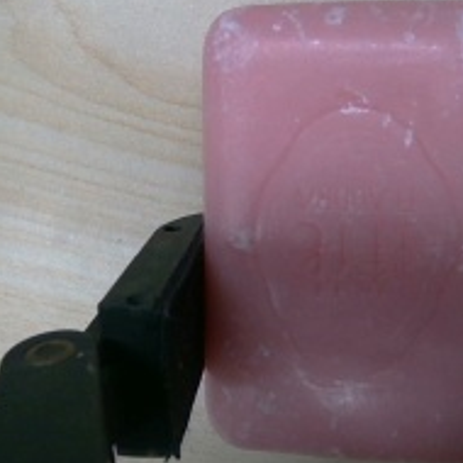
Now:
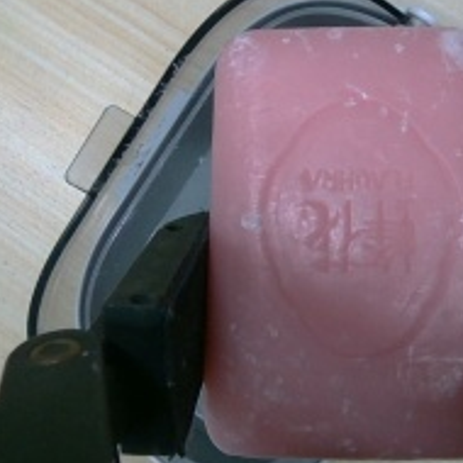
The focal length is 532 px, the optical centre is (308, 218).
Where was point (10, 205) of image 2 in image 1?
out of view
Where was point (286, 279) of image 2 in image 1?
moved
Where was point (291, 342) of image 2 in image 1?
moved
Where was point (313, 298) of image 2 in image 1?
moved
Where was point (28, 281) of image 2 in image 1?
out of view
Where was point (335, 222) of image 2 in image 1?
moved
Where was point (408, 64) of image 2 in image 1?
moved
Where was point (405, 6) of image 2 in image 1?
out of view
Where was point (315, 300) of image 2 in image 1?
moved
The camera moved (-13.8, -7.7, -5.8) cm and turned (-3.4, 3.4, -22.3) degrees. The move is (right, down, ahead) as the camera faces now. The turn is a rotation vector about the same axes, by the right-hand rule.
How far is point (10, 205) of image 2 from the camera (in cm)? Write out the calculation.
In image 1: out of view, so can't triangulate
Depth by eye: about 18.6 cm
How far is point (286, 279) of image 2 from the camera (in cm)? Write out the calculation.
In image 1: it moved, so can't triangulate
Depth by eye: about 7.6 cm
